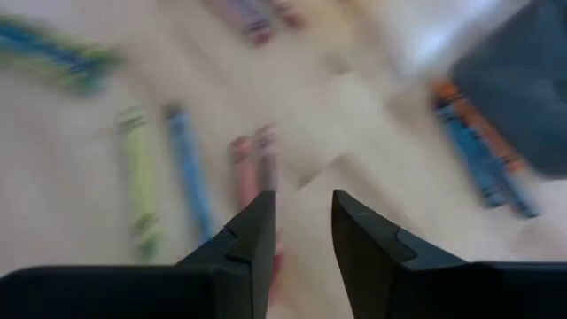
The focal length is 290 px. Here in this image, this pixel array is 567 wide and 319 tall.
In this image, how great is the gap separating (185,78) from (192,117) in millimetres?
29

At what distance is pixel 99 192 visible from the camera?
17.3 centimetres

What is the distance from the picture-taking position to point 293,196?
0.624 ft

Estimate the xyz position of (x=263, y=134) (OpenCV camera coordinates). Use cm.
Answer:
(-1.2, -1.7, 19.7)

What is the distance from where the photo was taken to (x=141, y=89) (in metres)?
0.19

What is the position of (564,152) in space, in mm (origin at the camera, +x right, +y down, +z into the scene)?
(223, -4, 225)

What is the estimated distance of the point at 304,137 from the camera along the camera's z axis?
0.20 metres

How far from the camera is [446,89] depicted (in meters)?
0.23

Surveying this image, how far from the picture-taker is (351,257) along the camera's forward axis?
84mm

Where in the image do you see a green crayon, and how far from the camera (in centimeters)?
(137, 191), 17.6 centimeters

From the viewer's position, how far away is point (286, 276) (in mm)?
178

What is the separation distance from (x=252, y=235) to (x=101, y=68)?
0.18 m

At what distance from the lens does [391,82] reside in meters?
0.22

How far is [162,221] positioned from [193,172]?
0.04 meters

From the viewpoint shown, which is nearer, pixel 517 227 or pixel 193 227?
pixel 193 227

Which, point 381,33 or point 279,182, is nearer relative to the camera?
point 279,182

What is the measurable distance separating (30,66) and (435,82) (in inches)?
11.19

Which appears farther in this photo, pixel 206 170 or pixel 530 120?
pixel 530 120
